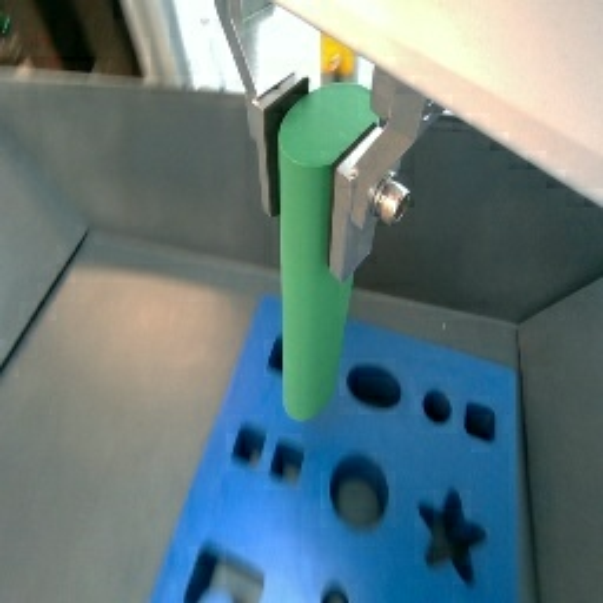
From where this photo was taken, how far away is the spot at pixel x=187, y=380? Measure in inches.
15.0
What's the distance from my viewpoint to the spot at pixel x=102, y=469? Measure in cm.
34.3
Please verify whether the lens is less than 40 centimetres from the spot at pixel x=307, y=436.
Yes.
